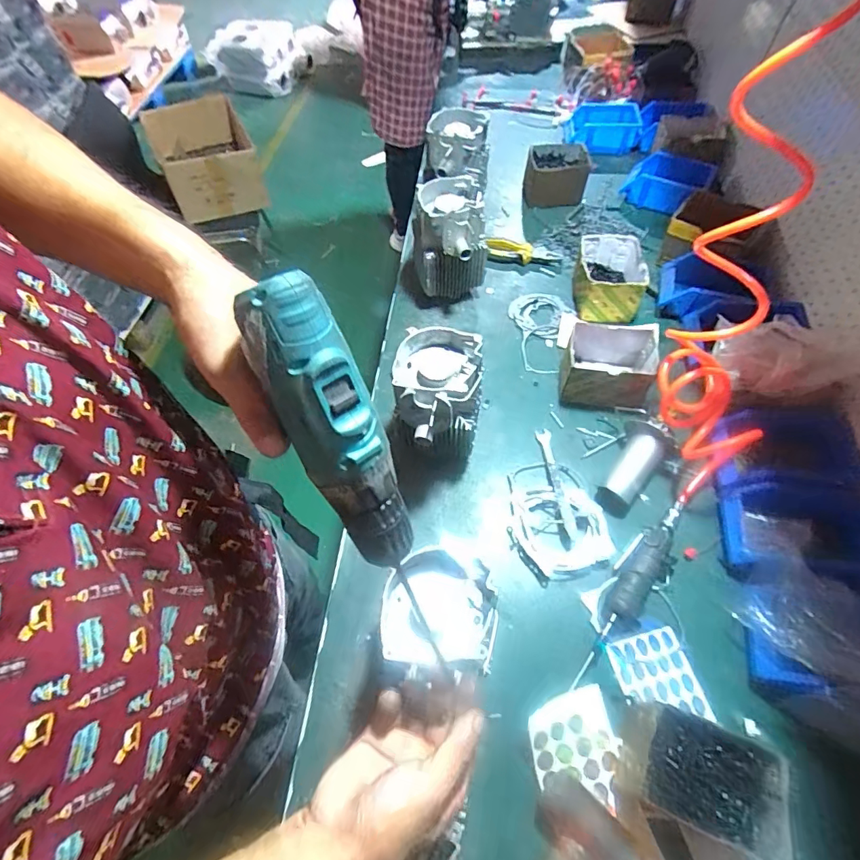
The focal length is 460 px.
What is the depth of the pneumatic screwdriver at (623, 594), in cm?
63.5
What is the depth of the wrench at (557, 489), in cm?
73.6
